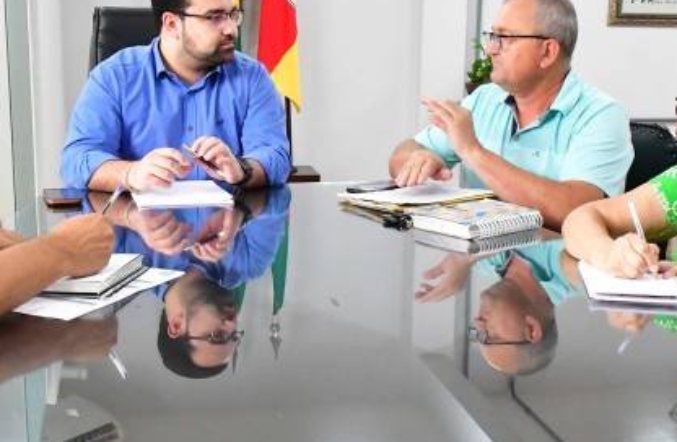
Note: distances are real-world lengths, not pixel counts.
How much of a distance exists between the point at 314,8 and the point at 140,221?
3.19m

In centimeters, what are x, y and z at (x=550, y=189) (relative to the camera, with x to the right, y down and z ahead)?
(47, -7, 202)

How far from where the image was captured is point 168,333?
1.14 m

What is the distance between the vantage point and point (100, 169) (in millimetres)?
2264

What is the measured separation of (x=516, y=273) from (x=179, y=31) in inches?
55.3

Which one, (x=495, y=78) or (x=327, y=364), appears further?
(x=495, y=78)

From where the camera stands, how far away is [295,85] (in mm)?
4599

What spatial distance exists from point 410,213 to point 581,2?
3.62 metres

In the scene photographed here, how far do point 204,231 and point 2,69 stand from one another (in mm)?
2503

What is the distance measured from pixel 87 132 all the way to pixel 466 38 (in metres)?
2.90

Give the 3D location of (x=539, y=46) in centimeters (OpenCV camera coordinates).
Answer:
(51, -45, 230)

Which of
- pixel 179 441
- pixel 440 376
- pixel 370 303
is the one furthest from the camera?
pixel 370 303

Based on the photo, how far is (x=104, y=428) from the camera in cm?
85

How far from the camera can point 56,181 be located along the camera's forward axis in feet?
14.5

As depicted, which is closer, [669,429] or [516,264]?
[669,429]

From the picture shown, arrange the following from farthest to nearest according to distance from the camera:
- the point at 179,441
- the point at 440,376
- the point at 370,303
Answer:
the point at 370,303 → the point at 440,376 → the point at 179,441

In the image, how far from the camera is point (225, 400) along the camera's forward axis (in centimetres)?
93

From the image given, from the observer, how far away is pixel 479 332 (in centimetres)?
118

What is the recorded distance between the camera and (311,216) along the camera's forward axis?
6.43 ft

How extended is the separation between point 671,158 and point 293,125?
9.58 ft

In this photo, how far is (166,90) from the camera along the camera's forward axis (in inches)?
101

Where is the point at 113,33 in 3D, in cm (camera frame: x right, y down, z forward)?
(-80, -67, 309)

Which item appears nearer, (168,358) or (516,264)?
(168,358)
